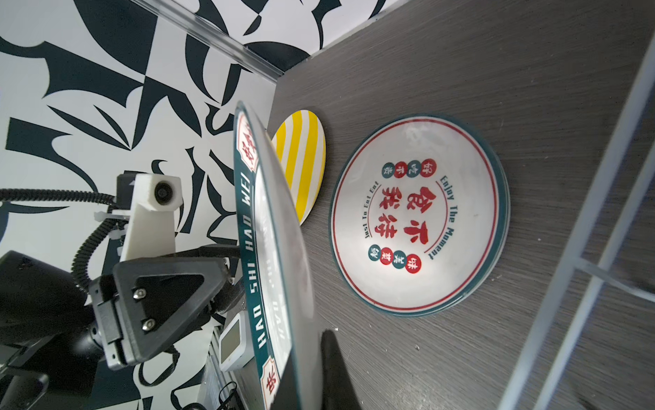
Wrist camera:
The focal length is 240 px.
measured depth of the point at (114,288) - 163 millimeters
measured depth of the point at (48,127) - 444 millimeters
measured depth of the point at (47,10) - 424 millimeters
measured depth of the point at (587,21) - 197 millimeters
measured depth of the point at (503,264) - 209 millimeters
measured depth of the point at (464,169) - 225 millimeters
